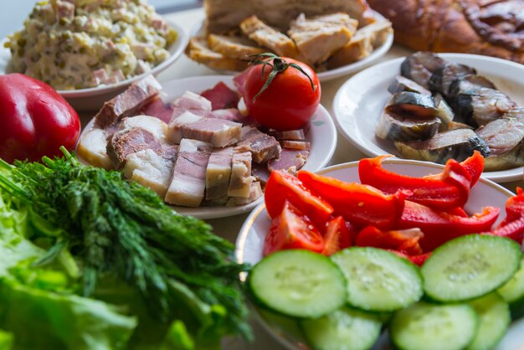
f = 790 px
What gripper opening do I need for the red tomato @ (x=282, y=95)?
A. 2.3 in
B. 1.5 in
A
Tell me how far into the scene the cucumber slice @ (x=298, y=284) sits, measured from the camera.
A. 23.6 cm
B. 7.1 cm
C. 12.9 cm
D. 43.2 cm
D
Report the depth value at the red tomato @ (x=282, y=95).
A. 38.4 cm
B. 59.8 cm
B
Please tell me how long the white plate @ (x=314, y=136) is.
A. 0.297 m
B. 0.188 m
B
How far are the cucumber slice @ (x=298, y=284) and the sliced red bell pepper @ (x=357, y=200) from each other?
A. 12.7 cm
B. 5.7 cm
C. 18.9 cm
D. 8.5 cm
D
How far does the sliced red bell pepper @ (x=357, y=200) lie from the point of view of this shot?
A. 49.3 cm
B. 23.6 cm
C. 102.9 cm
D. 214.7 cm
A
